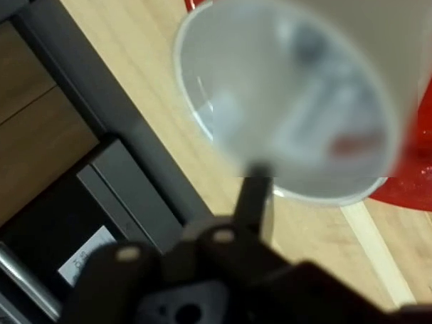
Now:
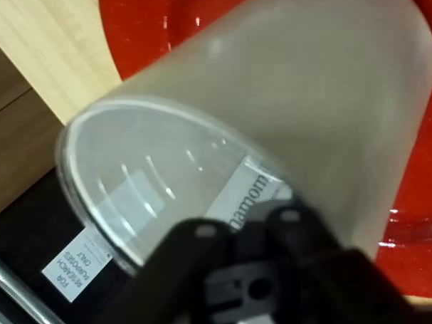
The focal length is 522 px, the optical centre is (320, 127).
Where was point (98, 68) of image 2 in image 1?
[159, 17]
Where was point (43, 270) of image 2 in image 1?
[59, 270]
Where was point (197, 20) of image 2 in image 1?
out of view
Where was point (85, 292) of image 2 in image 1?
hidden
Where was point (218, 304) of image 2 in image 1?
on the gripper
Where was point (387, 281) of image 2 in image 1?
on the gripper
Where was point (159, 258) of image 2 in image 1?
on the gripper
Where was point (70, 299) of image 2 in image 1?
hidden
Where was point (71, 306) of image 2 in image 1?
hidden
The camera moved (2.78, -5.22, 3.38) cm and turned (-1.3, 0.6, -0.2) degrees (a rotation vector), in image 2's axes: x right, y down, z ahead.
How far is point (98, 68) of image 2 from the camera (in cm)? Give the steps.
Match in image 1: (159, 17)
Lens distortion: small
With the camera's turn undone = (159, 17) rotated by (1.3, -0.6, 0.2) degrees = (153, 4)
Parallax in y = 4 − 68 = -64 px
Pixels from centre = 4 − 127 = -123 px
Depth = (focal length × move down − pixels from centre × move ahead) / parallax = (522 × (-5.22) − (-123) × 3.38) / (-64) = (-2724.84 − (-415.74)) / (-64) = -2309.1 / (-64) = 36.1 cm
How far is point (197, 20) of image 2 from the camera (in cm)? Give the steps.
Match in image 1: out of view, so can't triangulate
Depth ≈ 27.3 cm
